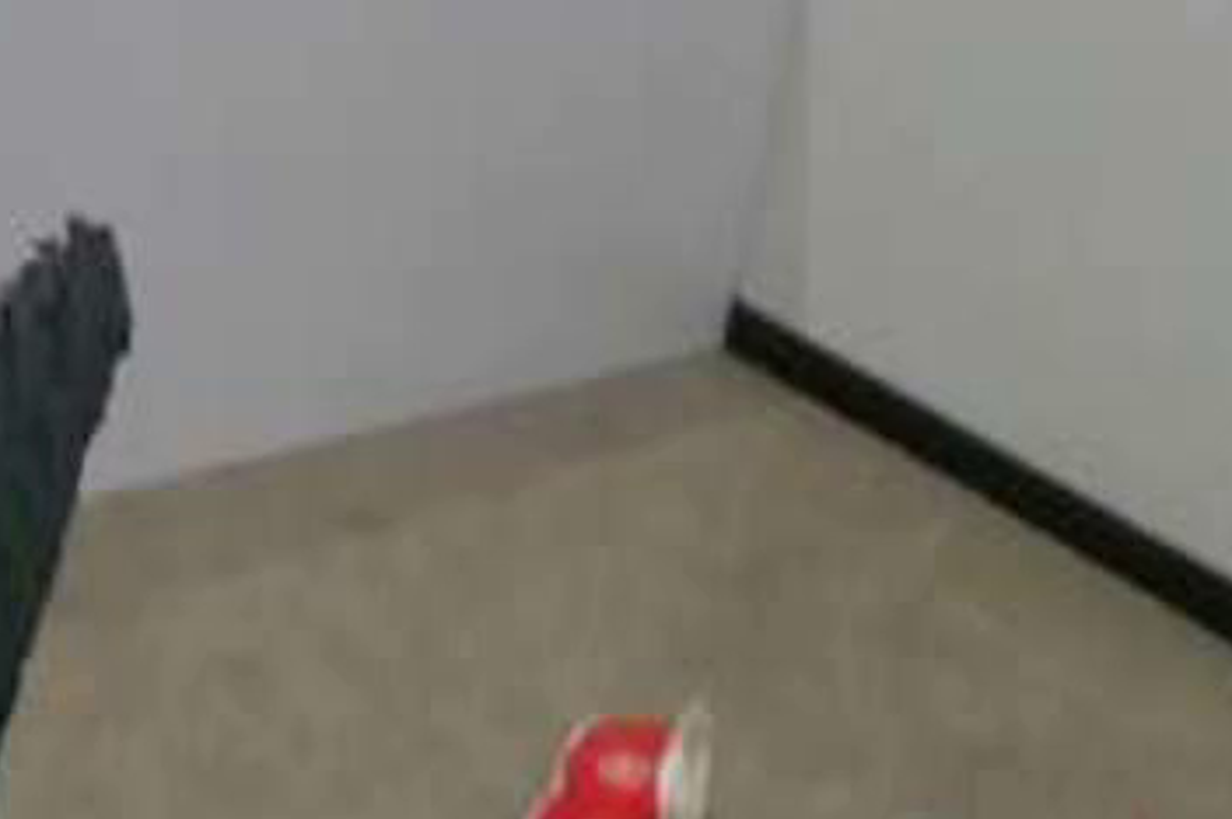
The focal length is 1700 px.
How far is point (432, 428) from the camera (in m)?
1.60
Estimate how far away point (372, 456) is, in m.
1.52
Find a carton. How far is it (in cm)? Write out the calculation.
Location: (621, 792)
Opposite edges: (543, 787), (704, 797)
Size in the image = √((704 − 543)² + (797 − 787)²) = 161 px
Physical size ≈ 10.6 cm
Depth = focal length × physical size ÷ size in the image = 1700 × 10.6 ÷ 161 = 111.9 cm
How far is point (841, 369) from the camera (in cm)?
199.7
